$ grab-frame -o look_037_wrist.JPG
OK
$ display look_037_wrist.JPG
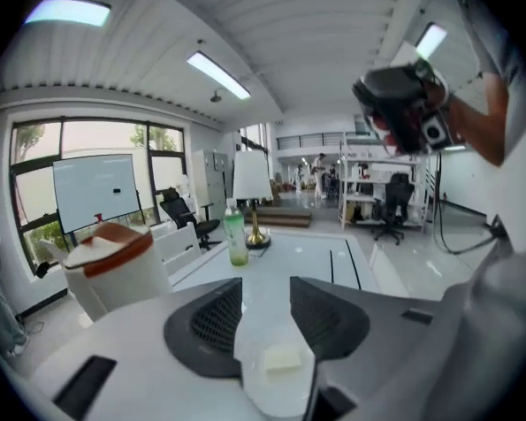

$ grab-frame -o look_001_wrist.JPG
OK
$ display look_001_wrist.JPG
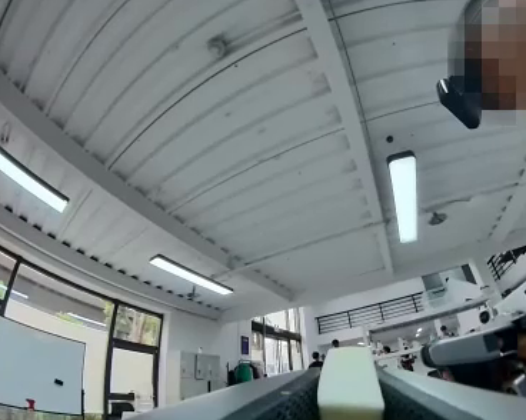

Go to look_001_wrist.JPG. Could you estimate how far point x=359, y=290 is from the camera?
3.24m

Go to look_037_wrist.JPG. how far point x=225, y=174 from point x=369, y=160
3.34m

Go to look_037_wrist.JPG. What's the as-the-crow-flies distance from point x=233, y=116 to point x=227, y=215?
4.01m

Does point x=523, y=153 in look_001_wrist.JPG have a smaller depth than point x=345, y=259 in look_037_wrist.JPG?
nope

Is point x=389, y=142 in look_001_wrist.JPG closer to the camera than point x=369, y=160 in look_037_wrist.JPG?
yep

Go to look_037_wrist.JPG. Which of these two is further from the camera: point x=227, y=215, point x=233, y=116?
point x=233, y=116

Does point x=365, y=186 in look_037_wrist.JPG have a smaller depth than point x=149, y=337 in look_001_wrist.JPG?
yep

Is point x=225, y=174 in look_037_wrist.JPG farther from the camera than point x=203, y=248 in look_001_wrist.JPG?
yep

